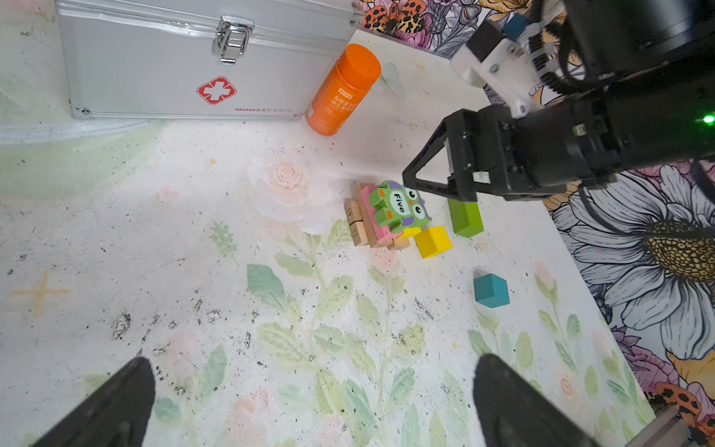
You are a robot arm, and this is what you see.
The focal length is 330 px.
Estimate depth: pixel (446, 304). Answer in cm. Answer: approximately 45.2 cm
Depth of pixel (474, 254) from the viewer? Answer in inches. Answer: approximately 20.8 in
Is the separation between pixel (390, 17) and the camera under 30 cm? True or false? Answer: false
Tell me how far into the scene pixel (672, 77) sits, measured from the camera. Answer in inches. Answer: approximately 8.0 in
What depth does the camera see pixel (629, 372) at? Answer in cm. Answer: approximately 62.7 cm
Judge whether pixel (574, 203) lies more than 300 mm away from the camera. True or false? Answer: true
